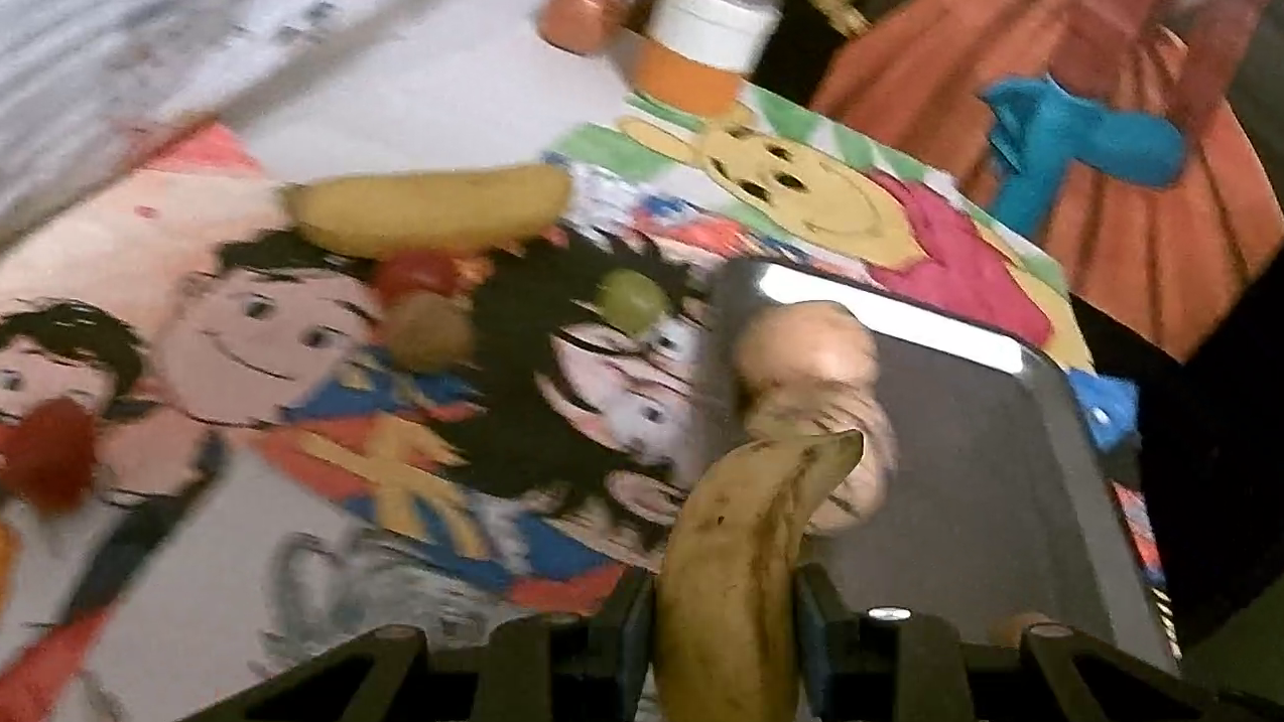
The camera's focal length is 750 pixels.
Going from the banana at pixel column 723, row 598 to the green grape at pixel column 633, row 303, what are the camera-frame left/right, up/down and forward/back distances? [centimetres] 3.5 cm left; 7.4 cm up; 16.6 cm forward
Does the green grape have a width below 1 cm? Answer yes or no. no
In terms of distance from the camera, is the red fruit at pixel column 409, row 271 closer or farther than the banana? farther
